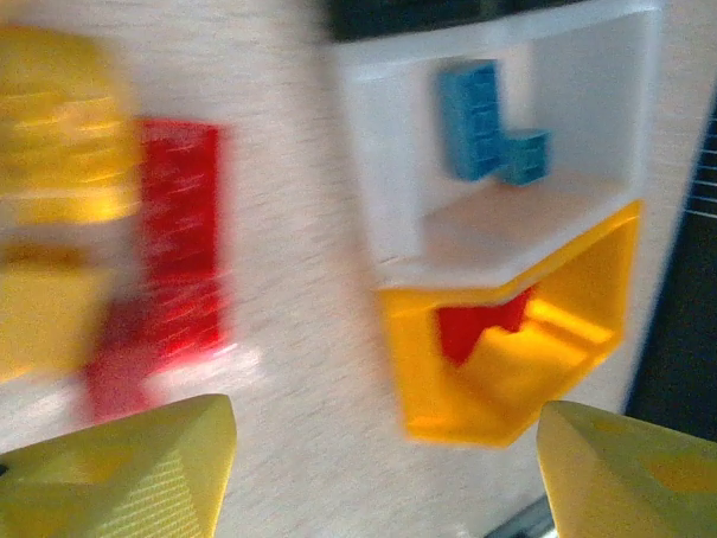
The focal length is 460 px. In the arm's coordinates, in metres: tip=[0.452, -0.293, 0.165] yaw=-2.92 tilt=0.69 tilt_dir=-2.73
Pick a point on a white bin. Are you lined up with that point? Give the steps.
White bin: pixel (391, 206)
Where the gripper would land, going straight down: (190, 253)
Error right in the image ≈ 0.091 m
Error up in the image ≈ 0.008 m
Image right, in the arm's axes = (cos(yaw), sin(yaw)) = (cos(-2.92), sin(-2.92)) = (-0.976, -0.220)
Image up, in the arm's axes = (-sin(yaw), cos(yaw)) = (0.220, -0.976)
Move = error right * image right + error up * image up = 0.091 * (-0.976, -0.220) + 0.008 * (0.220, -0.976) = (-0.087, -0.028) m
New position = tip + move = (0.452, -0.293) + (-0.087, -0.028) = (0.365, -0.321) m
Length of the move = sqrt((-0.087)^2 + (-0.028)^2) = 0.091 m
Lined up (within 0.02 m)? 0.091 >= 0.02, so no
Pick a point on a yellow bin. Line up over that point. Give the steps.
Yellow bin: pixel (409, 360)
Where the gripper would land, going straight down: (190, 253)
Error right in the image ≈ 0.109 m
Error up in the image ≈ -0.089 m
Image right, in the arm's axes = (cos(yaw), sin(yaw)) = (cos(-2.92), sin(-2.92)) = (-0.976, -0.220)
Image up, in the arm's axes = (-sin(yaw), cos(yaw)) = (0.220, -0.976)
Move = error right * image right + error up * image up = 0.109 * (-0.976, -0.220) + (-0.089) * (0.220, -0.976) = (-0.126, 0.063) m
New position = tip + move = (0.452, -0.293) + (-0.126, 0.063) = (0.326, -0.230) m
Length of the move = sqrt((-0.126)^2 + 0.063^2) = 0.141 m
Already lined up (within 0.02 m)? 0.141 >= 0.02, so no
